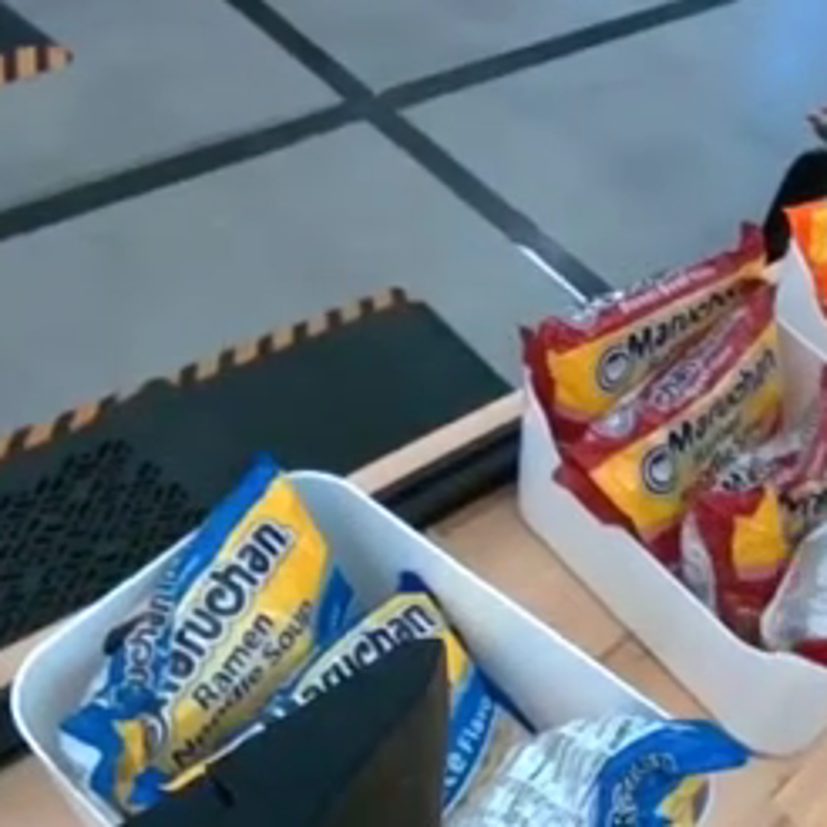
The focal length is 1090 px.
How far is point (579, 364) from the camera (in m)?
0.436
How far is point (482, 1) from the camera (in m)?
2.356
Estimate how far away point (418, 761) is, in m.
0.091
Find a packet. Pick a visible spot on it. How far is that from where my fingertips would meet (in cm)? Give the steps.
Where the fingertips would meet: at (673, 691), depth ≈ 11.0 cm
Packet: at (250, 596), depth ≈ 35.2 cm
Ahead = object depth − fingertip depth = 35.2 − 11.0 = 24.2 cm
Right of the fingertips ≈ -11.4 cm
Down from the fingertips ≈ 1.2 cm
Total distance = √(ahead² + right² + down²) = √(24.2² + (-11.4)² + 1.2²) = 26.8 cm
